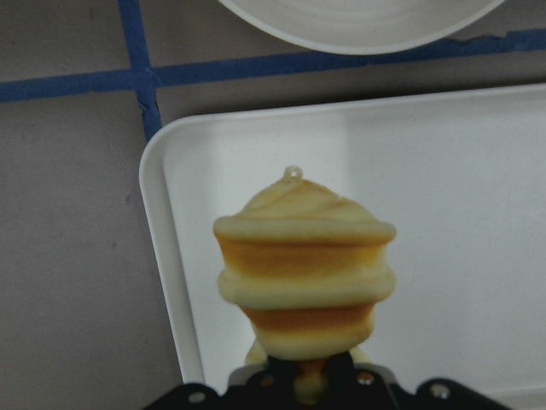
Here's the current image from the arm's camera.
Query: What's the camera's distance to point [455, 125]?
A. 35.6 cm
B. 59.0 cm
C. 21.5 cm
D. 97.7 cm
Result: C
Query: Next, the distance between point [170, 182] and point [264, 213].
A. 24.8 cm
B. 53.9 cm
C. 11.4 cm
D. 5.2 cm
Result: C
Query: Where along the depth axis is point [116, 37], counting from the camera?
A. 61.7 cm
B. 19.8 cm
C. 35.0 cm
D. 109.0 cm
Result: B
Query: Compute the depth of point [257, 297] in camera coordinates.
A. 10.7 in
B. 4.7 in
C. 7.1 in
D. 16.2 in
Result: B
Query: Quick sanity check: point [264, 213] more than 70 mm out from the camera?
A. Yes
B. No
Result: A
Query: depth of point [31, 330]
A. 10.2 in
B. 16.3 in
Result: A
